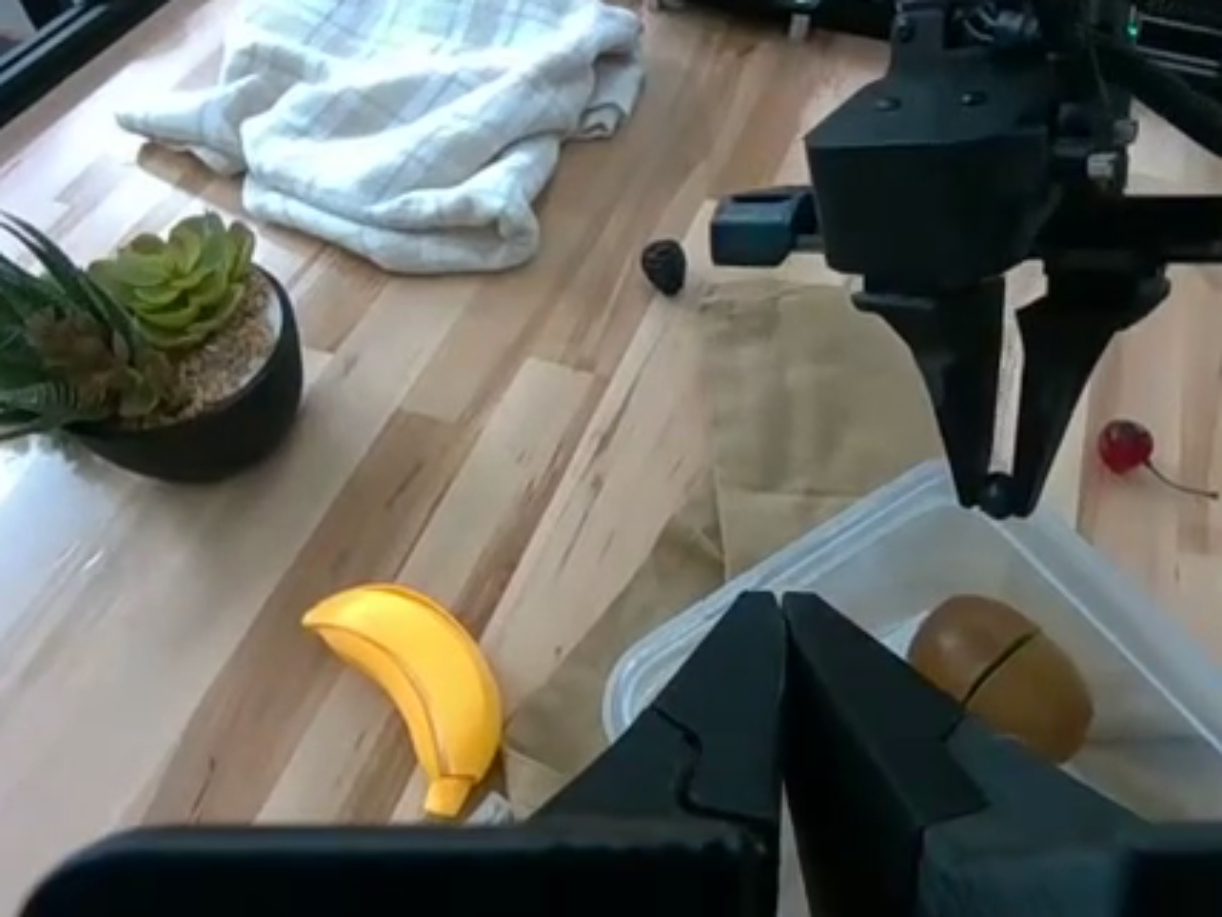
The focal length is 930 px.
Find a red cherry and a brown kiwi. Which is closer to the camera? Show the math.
Red cherry: pixel (1123, 441), depth ~ 41.9 cm
Brown kiwi: pixel (983, 655), depth ~ 31.8 cm
Compare the depths: 31.8 < 41.9
Closer: brown kiwi
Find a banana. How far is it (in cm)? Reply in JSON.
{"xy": [389, 629], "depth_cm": 33.5}
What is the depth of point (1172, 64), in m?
0.61
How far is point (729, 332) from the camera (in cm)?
46.7
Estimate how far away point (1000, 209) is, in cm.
21.7
